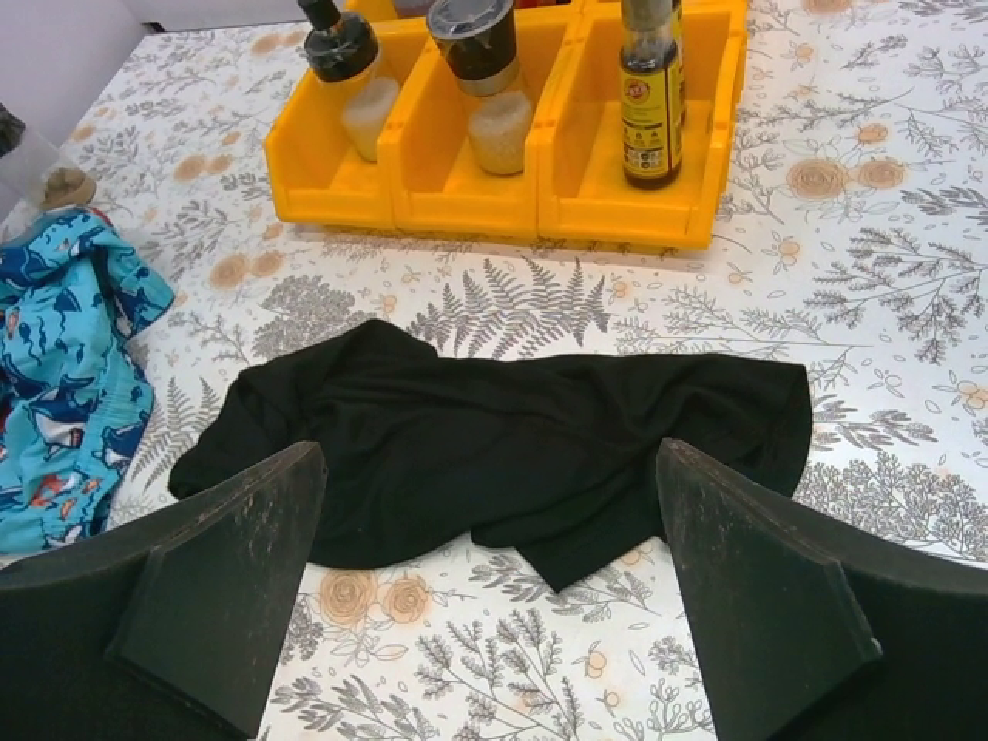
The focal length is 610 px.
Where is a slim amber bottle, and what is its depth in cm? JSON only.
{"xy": [650, 70], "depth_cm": 37.9}
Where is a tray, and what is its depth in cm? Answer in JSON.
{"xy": [426, 186], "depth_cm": 50.0}
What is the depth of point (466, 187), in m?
0.520
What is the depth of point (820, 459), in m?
0.347
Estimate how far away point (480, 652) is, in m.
0.349
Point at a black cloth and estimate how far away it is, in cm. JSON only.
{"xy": [527, 454], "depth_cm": 37.4}
